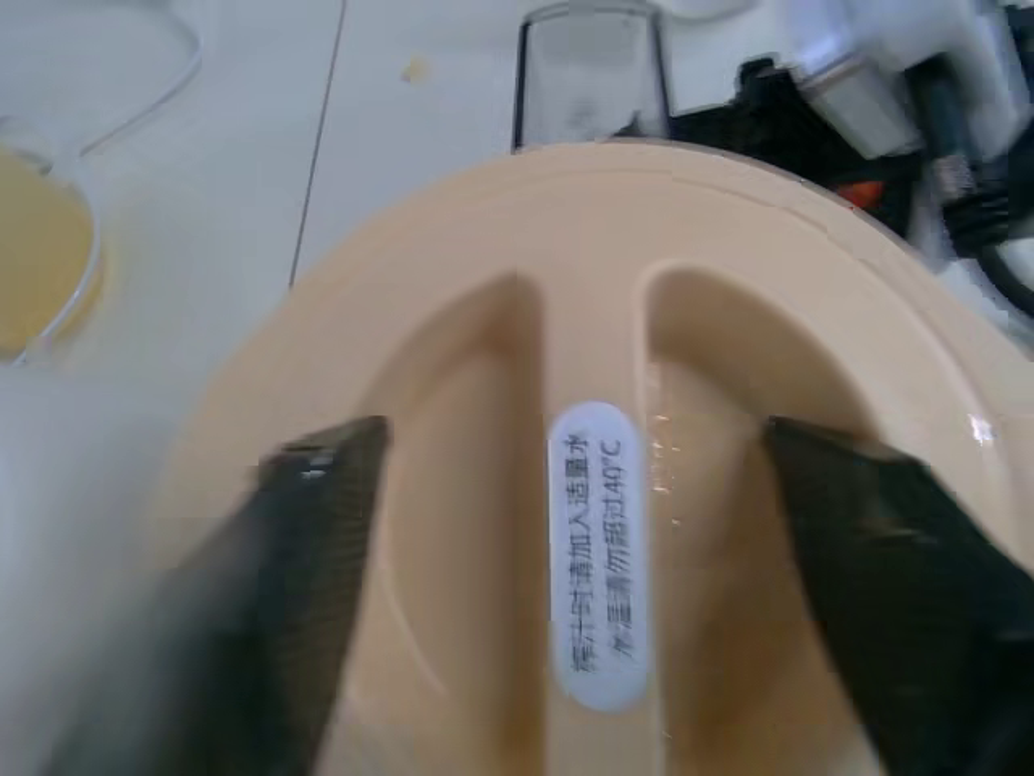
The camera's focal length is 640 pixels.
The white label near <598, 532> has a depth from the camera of 3 in.
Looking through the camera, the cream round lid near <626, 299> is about 4 in away.
